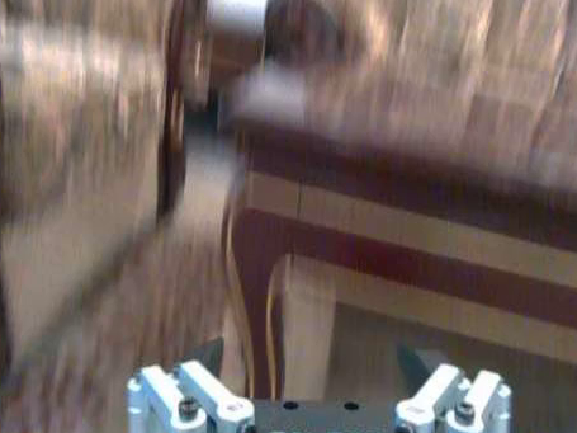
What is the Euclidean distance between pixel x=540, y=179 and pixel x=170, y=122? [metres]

The Euclidean distance from pixel x=540, y=179 to pixel x=170, y=122 measures 1.064 meters.

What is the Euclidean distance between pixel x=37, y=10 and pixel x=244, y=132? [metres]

The Euclidean distance from pixel x=37, y=10 to pixel x=244, y=132 measures 0.981 meters.

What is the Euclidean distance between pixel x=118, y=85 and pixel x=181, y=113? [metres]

The Euclidean distance from pixel x=118, y=85 to pixel x=181, y=113 measures 0.458 meters.

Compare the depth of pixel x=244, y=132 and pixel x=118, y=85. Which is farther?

Of pixel x=244, y=132 and pixel x=118, y=85, the one farther from the camera is pixel x=118, y=85.

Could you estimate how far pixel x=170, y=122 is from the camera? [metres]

The depth of pixel x=170, y=122 is 1.313 meters.

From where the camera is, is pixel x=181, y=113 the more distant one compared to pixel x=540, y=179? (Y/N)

Y

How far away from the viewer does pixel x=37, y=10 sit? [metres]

The scene depth at pixel x=37, y=10 is 1.215 meters.

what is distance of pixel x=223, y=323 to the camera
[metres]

The z-distance from the camera to pixel x=223, y=323 is 1.068 meters.

